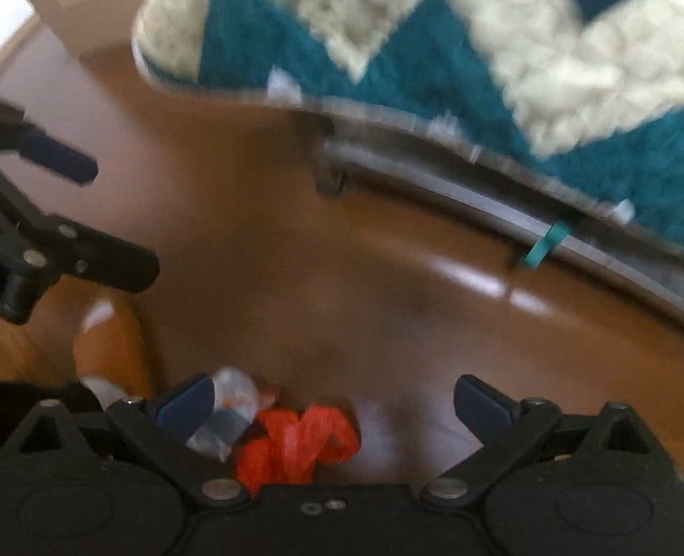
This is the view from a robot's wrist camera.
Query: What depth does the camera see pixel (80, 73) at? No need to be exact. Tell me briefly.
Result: Pixel (80, 73) lies at roughly 80 cm from the camera.
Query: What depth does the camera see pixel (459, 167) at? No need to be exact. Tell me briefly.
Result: Pixel (459, 167) lies at roughly 35 cm from the camera.
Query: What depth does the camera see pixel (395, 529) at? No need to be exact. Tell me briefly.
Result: Pixel (395, 529) lies at roughly 5 cm from the camera.
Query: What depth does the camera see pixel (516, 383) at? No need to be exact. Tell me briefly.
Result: Pixel (516, 383) lies at roughly 39 cm from the camera.
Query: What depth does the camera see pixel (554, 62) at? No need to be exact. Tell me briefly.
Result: Pixel (554, 62) lies at roughly 15 cm from the camera.
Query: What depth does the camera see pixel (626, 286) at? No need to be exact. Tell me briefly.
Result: Pixel (626, 286) lies at roughly 33 cm from the camera.
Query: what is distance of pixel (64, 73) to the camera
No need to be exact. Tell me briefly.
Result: The camera sees pixel (64, 73) at a depth of 83 cm.
